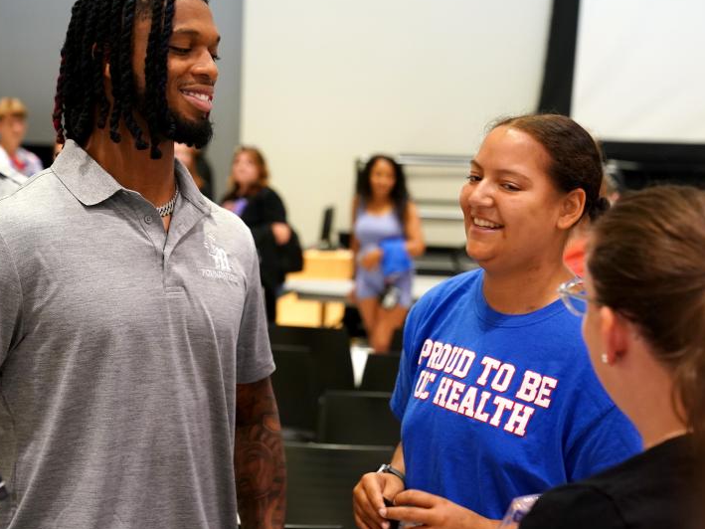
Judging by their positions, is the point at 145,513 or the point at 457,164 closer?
the point at 145,513

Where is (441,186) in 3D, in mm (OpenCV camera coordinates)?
(945, -825, 10227)

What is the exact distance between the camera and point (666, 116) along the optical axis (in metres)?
9.47

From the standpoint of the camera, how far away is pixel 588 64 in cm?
959

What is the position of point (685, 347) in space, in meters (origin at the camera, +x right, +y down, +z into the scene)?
(0.34, 0.08, 0.98)

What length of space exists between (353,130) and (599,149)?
8.54 meters

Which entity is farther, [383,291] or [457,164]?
[457,164]

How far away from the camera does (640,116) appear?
9545mm

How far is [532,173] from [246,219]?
4.59 meters

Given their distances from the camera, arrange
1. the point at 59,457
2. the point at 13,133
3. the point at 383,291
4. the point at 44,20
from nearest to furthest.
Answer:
the point at 59,457 < the point at 383,291 < the point at 13,133 < the point at 44,20

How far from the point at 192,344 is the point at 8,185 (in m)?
1.63

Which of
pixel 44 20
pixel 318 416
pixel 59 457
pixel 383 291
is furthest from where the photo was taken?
pixel 44 20

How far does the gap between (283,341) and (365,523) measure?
2.84 m

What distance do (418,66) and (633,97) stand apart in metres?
2.21

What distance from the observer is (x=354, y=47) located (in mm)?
10175

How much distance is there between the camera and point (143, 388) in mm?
1478

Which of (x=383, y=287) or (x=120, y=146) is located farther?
(x=383, y=287)

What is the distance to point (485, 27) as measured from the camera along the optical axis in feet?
33.0

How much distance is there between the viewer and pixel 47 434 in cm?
144

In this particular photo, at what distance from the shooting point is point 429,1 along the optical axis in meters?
10.1

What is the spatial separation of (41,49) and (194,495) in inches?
367

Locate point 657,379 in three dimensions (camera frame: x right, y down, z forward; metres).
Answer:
(0.32, 0.12, 1.02)

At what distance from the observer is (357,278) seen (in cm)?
667
